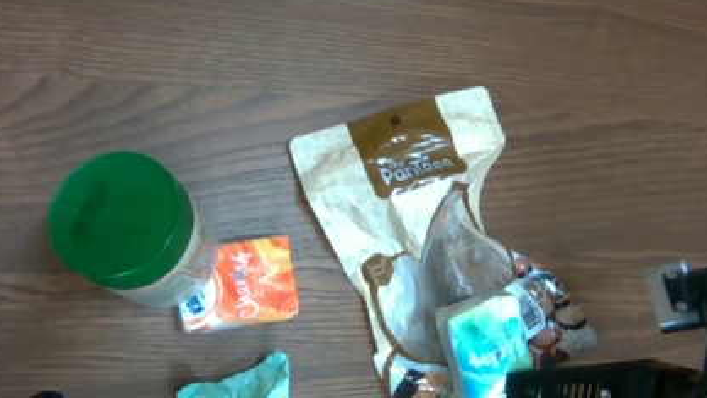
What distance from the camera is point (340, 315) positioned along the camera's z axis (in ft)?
1.262

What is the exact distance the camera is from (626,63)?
51.0 centimetres

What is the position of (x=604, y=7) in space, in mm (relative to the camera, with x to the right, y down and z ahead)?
(228, -173, 511)

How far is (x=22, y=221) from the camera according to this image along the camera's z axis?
327mm

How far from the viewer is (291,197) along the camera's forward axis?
1.266 feet

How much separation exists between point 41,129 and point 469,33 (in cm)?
32.5

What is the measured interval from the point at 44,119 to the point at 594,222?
425 millimetres

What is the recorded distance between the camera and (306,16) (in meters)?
0.411

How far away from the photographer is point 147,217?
0.265 meters

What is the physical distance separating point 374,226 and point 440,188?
0.052 meters

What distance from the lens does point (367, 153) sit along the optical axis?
0.384m

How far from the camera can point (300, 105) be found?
39.9cm

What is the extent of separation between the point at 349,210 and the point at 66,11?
22.5 centimetres

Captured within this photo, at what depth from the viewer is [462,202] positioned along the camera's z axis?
16.03 inches

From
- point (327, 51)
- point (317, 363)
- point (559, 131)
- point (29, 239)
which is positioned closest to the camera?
point (29, 239)

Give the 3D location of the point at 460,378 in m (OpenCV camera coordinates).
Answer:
(0.069, 0.116, 0.350)

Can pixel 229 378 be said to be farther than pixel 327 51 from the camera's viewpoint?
No

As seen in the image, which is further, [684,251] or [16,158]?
[684,251]

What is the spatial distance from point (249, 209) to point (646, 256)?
13.79 inches

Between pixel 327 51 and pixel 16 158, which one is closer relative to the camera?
pixel 16 158

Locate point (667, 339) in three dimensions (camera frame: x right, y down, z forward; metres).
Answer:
(0.276, 0.124, 0.480)

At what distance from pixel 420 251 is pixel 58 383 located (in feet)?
0.804

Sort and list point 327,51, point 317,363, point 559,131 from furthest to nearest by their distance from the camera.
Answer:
1. point 559,131
2. point 327,51
3. point 317,363
